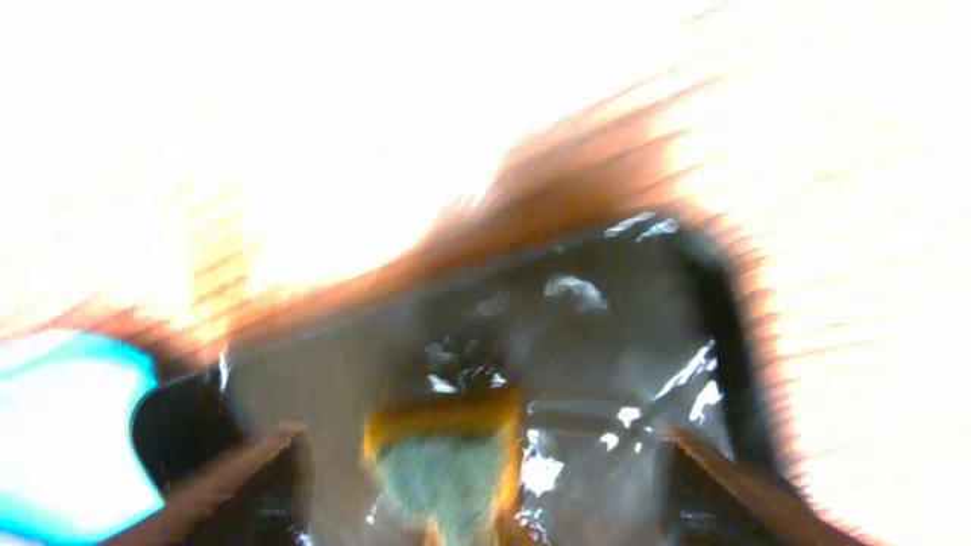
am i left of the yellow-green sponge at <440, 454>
No.
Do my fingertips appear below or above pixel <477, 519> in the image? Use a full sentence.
In the image, the fingertips are above pixel <477, 519>.
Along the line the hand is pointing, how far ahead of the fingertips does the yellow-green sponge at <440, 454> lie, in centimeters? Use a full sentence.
Along the gripper's pointing direction, the yellow-green sponge at <440, 454> lies ahead of the fingertips by 4.6 cm.
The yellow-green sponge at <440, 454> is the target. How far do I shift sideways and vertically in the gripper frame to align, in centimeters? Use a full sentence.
It's 1.3 cm to the left and 4.7 cm down in the gripper's frame.
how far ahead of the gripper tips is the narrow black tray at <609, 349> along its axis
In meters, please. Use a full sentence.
The along-axis distance from the fingertips to the narrow black tray at <609, 349> works out to 0.074 m.
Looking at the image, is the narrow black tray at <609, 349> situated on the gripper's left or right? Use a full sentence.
Compared with the jaws, the narrow black tray at <609, 349> is off to the right.
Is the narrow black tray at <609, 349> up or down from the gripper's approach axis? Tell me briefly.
It's down.
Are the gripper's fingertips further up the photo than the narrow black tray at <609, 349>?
No.
